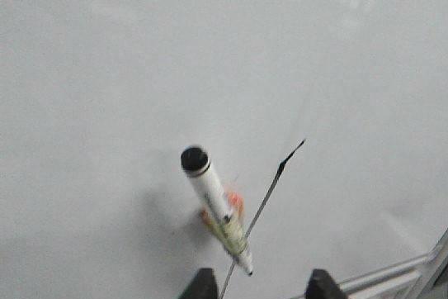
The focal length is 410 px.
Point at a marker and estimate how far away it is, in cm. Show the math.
Pixel: (226, 222)
Opposite edges: (209, 216), (231, 205)
Span in the image = √((231 − 209)² + (216 − 205)²) = 25 px
Physical span ≈ 1.5 cm
Distance from the camera = focal length × physical span ÷ span in the image = 410 × 1.5 ÷ 25 = 24.6 cm
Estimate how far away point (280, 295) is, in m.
0.425
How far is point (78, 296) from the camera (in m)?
0.250
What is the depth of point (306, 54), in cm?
24.3
